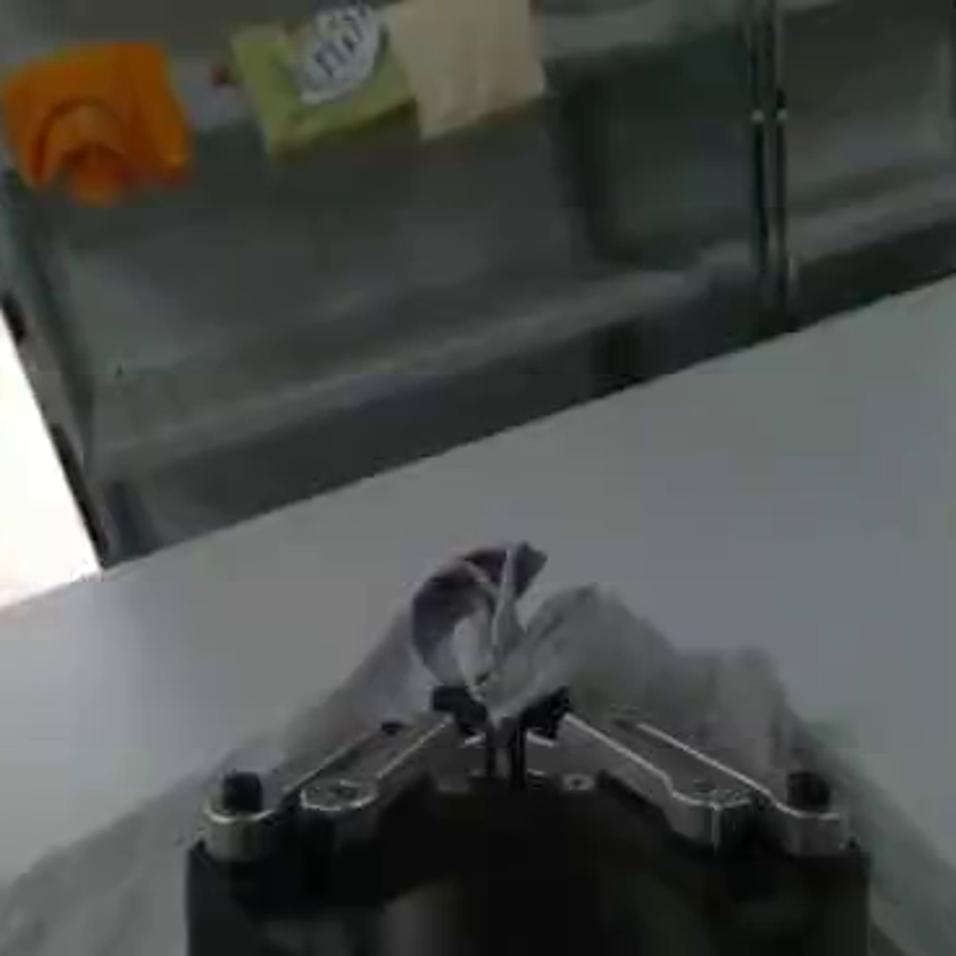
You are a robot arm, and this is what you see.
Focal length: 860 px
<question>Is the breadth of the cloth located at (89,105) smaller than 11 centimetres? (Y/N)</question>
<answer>N</answer>
